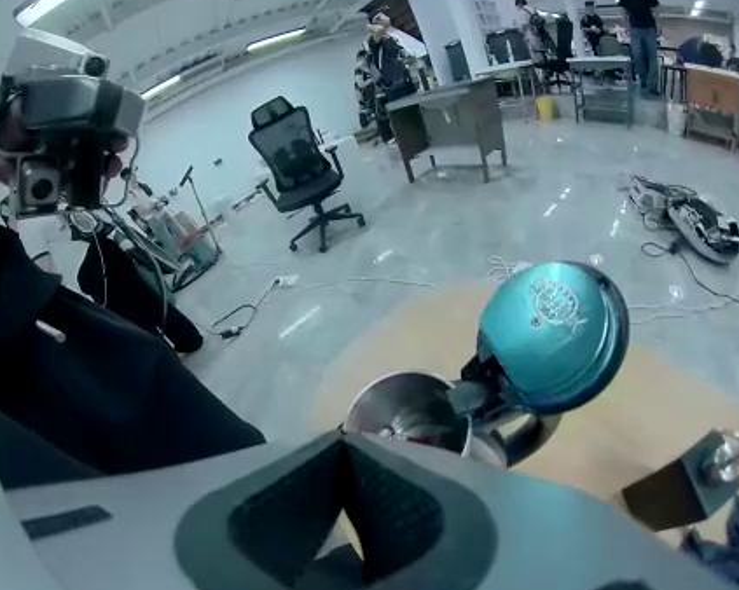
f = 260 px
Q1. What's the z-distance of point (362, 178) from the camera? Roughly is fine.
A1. 3.1 meters.

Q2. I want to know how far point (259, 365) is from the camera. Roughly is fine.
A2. 1.3 meters.

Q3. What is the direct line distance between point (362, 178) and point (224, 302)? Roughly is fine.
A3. 2.1 meters.

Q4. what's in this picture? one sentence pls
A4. A wrist or gripper camera view of a round table with an open metal pot on it, in a bright workshop with a mesh office chair, desks and several people in the background.

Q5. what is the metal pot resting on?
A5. It's on the tan tabletop.

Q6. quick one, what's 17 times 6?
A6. 102

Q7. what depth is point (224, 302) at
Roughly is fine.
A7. 2.0 meters.

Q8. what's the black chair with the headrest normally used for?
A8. It's for sitting on, usually while working at a desk.

